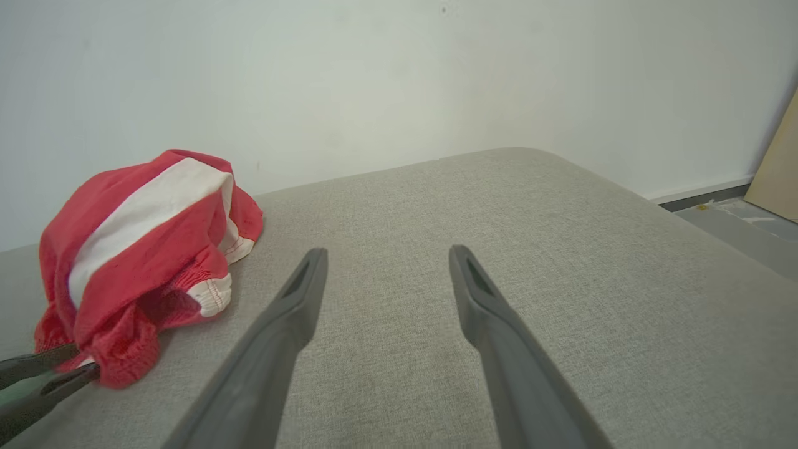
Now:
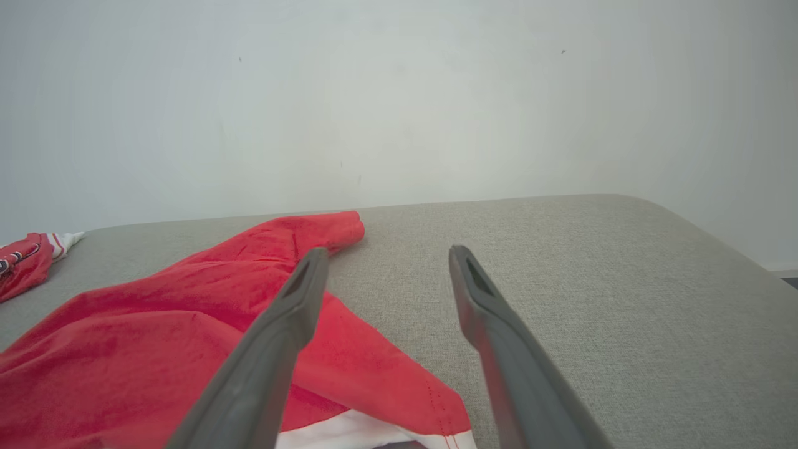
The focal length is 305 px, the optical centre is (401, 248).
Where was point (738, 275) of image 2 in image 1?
[610, 201]
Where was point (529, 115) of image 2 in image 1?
[420, 77]
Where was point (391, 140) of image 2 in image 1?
[282, 117]
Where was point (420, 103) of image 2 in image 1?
[306, 73]
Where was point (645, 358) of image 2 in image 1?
[530, 289]
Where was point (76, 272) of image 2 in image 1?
out of view
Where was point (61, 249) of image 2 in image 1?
out of view
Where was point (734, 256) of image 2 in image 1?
[607, 186]
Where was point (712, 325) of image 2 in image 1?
[587, 249]
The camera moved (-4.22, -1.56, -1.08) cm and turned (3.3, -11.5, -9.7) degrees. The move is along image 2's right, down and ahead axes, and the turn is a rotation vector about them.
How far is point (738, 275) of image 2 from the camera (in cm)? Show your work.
Same point in image 1: (610, 201)
Lens distortion: too large to triangulate
Depth by eye ~ 28.2 cm
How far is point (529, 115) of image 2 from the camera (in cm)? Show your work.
Same point in image 1: (420, 77)
Lens distortion: small
With the camera's turn undone = (420, 77) rotated by (-3.3, 11.5, 9.7) degrees = (509, 104)
Disparity in x = 509 - 529 = -20 px
Pixels from centre = 509 - 401 = 108 px
Depth = (focal length * move right - pixels from centre * move ahead) / disparity = (305 * (-4.22) - 108 * (-1.08)) / (-20) = (-1287.1 - (-116.64)) / (-20) = -1170.46 / (-20) = 58.5 cm
